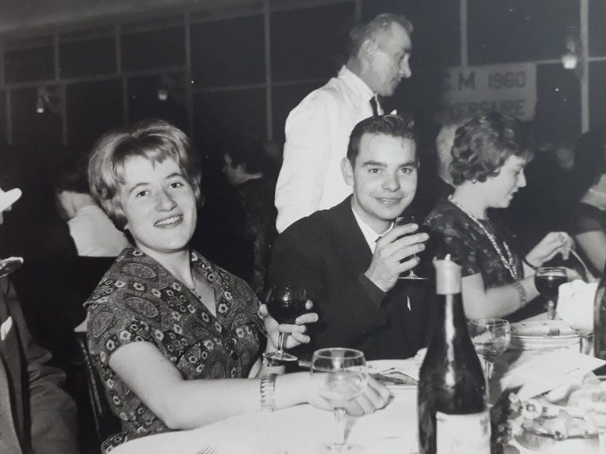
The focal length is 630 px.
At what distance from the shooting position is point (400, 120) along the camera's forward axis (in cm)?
180

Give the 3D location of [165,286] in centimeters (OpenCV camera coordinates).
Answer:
(-32, 14, 146)

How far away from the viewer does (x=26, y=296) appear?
179 centimetres

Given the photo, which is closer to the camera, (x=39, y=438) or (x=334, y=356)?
(x=334, y=356)

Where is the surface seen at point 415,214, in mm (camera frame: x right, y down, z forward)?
(326, -37, 1838)

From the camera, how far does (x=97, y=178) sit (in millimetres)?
1545

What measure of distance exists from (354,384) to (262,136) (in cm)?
111

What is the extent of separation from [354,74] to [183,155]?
0.62 metres

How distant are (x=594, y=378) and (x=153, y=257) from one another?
3.27 feet

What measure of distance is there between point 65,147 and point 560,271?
145cm

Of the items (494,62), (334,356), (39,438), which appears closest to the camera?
(334,356)

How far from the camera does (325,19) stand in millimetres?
1859

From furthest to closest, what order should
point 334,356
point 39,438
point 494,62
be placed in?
point 494,62 > point 39,438 > point 334,356

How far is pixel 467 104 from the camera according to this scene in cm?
180

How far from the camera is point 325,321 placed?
5.56 feet

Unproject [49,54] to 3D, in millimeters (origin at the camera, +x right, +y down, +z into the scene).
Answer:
(-733, -500, 1832)

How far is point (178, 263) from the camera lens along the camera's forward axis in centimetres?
158

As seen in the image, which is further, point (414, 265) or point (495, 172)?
point (495, 172)

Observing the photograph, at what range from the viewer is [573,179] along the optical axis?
1.81 m

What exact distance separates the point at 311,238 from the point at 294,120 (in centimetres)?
36

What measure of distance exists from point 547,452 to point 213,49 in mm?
1429

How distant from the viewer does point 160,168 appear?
60.7 inches
